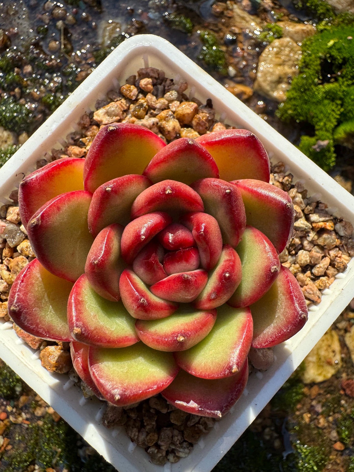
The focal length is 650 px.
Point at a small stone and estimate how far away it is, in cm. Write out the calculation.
Location: (323, 359)
Edges: (309, 382), (336, 333)
Size in pixels = sqrt((336 - 309)^2 + (382 - 333)^2) = 56 px
True size ≈ 1.8 cm
Depth = focal length * true size / size in pixels = 650 * 1.8 / 56 = 20.9 cm
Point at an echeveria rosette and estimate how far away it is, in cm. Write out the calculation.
Location: (159, 265)
Edges: (51, 163), (261, 347)
Size in pixels = sqrt((261 - 51)^2 + (347 - 163)^2) = 279 px
True size ≈ 5.9 cm
Depth = focal length * true size / size in pixels = 650 * 5.9 / 279 = 13.7 cm
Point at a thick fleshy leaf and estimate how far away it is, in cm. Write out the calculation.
Location: (62, 234)
Edges: (59, 276), (66, 193)
Size in pixels = sqrt((66 - 59)^2 + (276 - 193)^2) = 83 px
True size ≈ 1.8 cm
Depth = focal length * true size / size in pixels = 650 * 1.8 / 83 = 14.1 cm
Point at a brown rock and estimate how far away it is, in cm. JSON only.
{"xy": [55, 359], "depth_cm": 16.1}
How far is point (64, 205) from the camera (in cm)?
13.5
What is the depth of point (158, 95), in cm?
17.9
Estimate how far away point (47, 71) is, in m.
0.209
